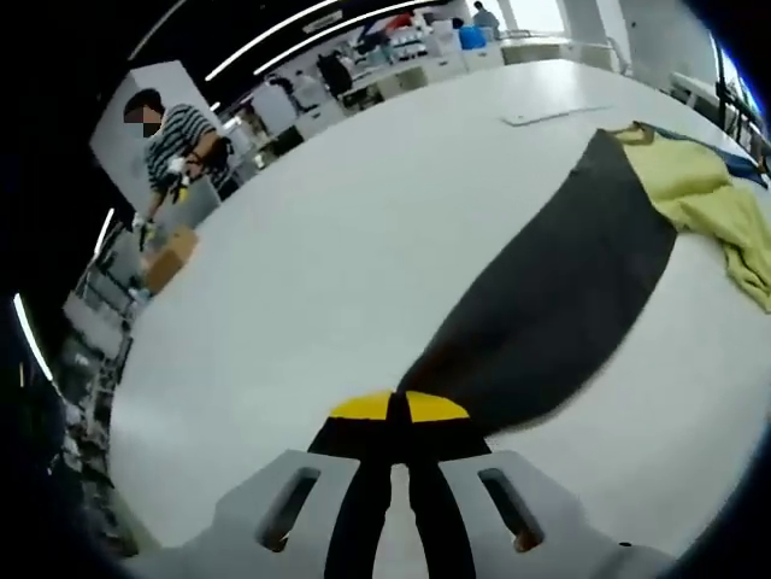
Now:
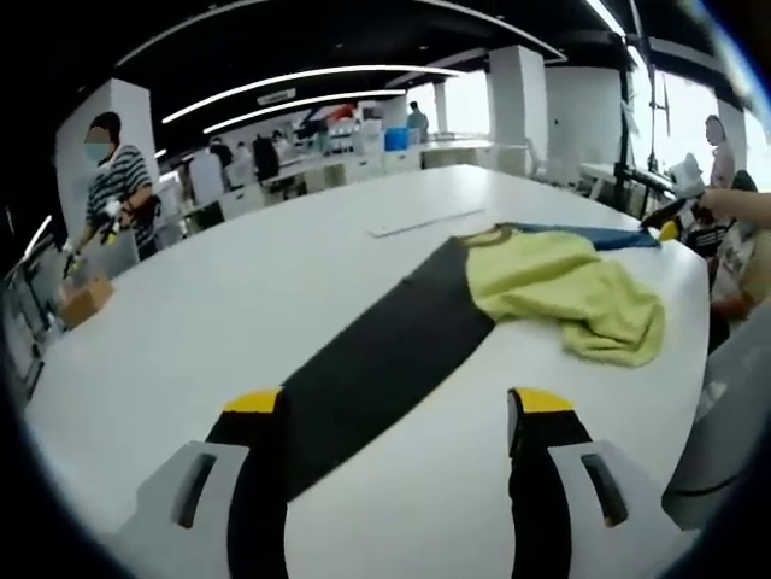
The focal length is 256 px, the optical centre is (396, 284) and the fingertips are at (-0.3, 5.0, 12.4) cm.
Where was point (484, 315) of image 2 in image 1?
[667, 222]
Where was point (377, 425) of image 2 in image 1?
[592, 354]
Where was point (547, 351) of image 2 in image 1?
[718, 274]
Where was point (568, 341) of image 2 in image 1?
[731, 267]
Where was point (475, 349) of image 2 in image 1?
[667, 260]
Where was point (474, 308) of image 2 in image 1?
[655, 212]
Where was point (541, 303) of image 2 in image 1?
[709, 218]
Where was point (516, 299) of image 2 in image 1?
[690, 209]
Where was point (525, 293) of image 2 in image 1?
[694, 204]
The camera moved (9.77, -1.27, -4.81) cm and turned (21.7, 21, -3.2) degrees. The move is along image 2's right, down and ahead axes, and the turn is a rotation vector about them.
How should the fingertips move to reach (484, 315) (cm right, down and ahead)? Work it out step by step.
In image 1: (667, 222)
Lens distortion: too large to triangulate
Estimated depth ~ 27.5 cm
Right of the camera ~ 10.0 cm
Down from the camera ~ 3.5 cm
From the fingertips = (right, down, depth) - fingertips = (10.0, 3.5, 27.5) - (-0.3, 5.0, 12.4) = (10.3, -1.5, 15.1) cm
Between the fingers? no
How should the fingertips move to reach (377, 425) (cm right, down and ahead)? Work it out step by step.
In image 1: (592, 354)
Lens distortion: too large to triangulate
Estimated depth ~ 18.4 cm
Right of the camera ~ -1.5 cm
Down from the camera ~ 11.4 cm
From the fingertips = (right, down, depth) - fingertips = (-1.5, 11.4, 18.4) - (-0.3, 5.0, 12.4) = (-1.2, 6.4, 6.0) cm
Between the fingers? no
